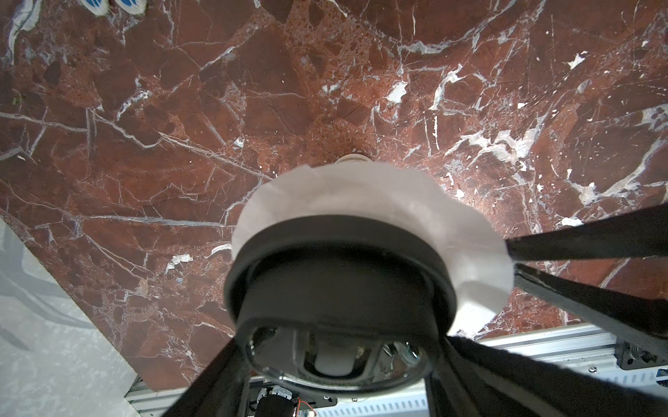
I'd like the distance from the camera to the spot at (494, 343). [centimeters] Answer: 33.7 centimeters.
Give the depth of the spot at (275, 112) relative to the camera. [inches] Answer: 9.6 inches.
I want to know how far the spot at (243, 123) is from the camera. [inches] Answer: 9.9 inches.
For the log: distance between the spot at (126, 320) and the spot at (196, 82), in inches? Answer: 14.9 inches.
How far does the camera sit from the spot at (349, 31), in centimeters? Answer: 21.4 centimeters.
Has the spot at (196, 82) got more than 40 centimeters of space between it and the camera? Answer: Nope.
